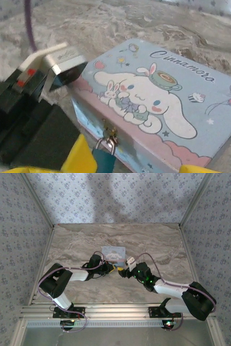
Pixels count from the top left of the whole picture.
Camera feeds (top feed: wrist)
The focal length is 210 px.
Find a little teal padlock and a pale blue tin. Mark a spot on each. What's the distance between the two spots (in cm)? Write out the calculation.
Little teal padlock: pixel (104, 163), depth ~ 19.4 cm
Pale blue tin: pixel (200, 106), depth ~ 19.5 cm
Difference in the image plane ~ 10.5 cm
Depth difference = 19.5 - 19.4 = 0.1 cm
Total distance = sqrt(difference in the image plane**2 + depth difference**2) = sqrt(10.5**2 + 0.1**2) = 10.5 cm
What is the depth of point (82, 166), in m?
0.176
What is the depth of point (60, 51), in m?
0.200
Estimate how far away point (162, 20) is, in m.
0.486
